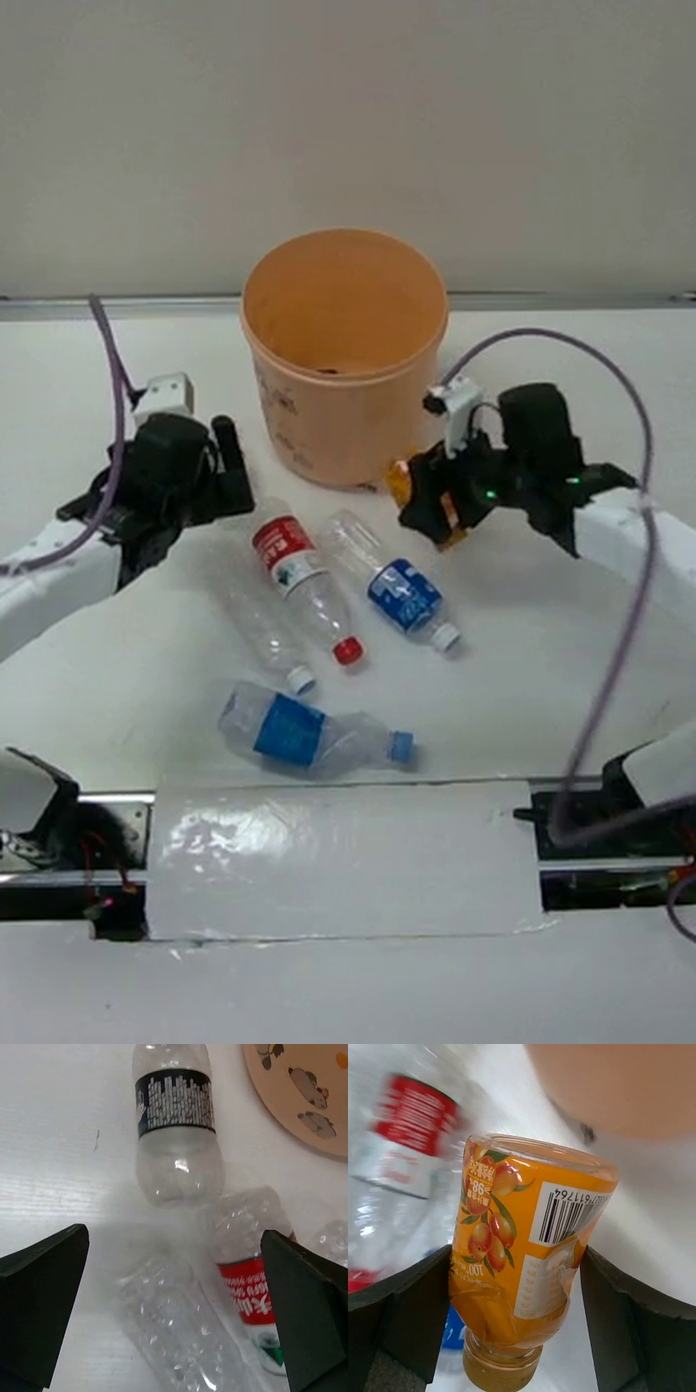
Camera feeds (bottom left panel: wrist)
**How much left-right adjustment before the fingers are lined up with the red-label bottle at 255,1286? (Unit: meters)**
right: 0.052 meters

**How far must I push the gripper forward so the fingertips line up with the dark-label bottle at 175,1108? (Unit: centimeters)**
around 9.4 centimeters

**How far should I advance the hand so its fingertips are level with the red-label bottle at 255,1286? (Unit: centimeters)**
around 0.9 centimeters

